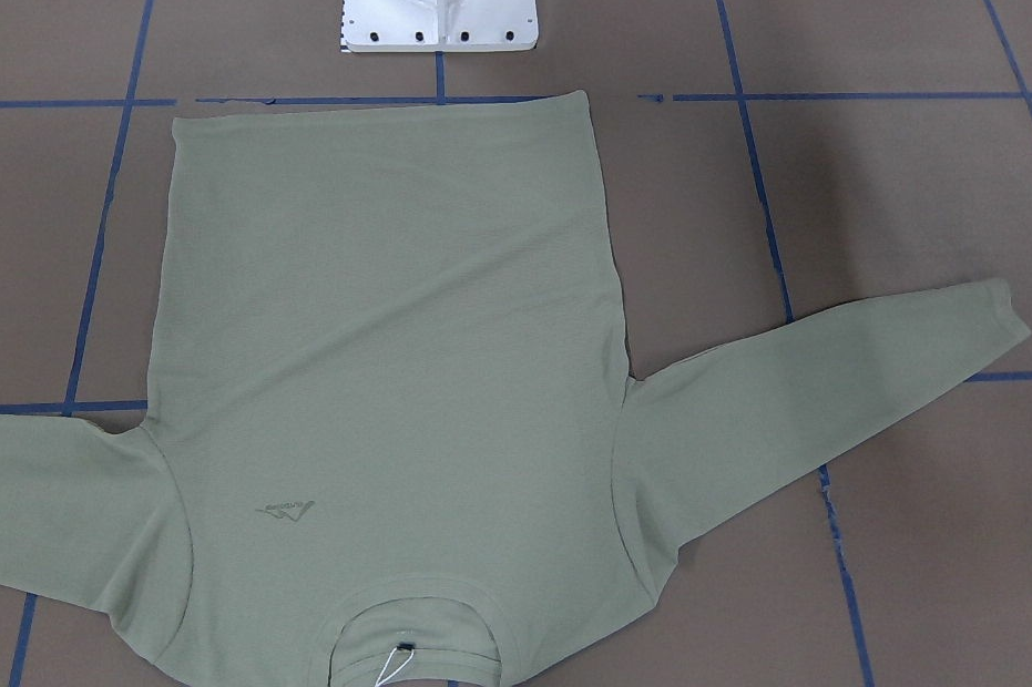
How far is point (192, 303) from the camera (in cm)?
85.6
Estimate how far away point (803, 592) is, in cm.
76.0
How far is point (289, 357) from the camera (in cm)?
83.7
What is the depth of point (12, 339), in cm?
83.9
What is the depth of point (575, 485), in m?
0.78
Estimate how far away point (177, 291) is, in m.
0.86
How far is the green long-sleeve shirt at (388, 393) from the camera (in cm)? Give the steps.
Edge pixels: (151, 393), (626, 393)
Actual span ~ 50.7 cm
Span in the image = 626 - 151 = 475 px
Focal length ~ 770 px
Depth = focal length * actual span / span in the image = 770 * 50.7 / 475 = 82.2 cm
